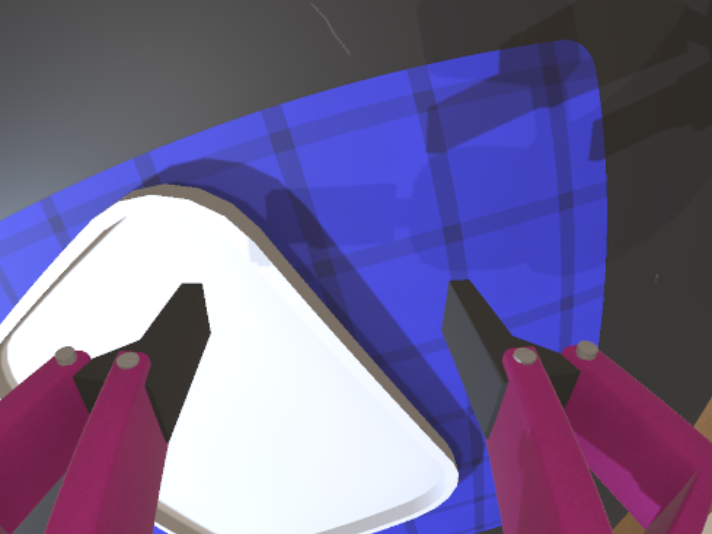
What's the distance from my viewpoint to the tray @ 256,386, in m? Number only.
0.190
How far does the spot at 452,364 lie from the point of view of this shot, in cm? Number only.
19.7
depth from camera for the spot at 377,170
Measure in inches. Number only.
5.9
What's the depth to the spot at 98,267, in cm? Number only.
15.5
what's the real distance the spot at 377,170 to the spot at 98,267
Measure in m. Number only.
0.126
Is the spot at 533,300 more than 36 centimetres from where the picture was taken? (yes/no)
no
